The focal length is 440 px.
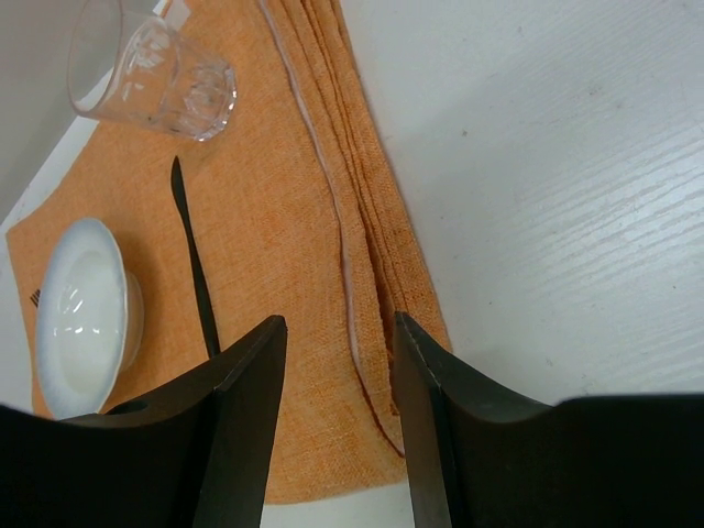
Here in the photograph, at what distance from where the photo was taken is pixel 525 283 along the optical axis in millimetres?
199

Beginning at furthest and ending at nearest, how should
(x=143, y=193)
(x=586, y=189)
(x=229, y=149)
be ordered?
1. (x=143, y=193)
2. (x=229, y=149)
3. (x=586, y=189)

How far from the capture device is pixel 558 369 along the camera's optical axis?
187 mm

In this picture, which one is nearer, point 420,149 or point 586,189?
point 586,189

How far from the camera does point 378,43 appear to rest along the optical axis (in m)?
0.262

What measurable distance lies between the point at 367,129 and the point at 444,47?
0.196 ft

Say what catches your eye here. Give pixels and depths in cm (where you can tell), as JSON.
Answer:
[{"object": "knife", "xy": [196, 264], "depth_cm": 33.4}, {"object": "glass", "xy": [154, 72]}]

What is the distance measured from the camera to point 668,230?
0.555ft

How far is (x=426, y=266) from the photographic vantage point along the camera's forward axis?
9.00 inches

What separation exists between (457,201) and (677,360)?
115 millimetres

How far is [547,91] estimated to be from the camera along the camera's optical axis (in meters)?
0.201

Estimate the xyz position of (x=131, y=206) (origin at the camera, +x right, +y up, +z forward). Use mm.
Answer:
(-205, 56, 398)

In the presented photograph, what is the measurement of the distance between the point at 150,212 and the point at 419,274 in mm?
267

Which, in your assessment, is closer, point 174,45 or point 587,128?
point 587,128

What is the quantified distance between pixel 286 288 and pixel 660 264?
19.3cm

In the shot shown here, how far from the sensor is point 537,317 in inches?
7.66

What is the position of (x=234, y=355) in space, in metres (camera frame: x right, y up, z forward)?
(-0.028, -0.021, 0.103)

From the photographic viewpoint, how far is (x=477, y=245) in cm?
21.4
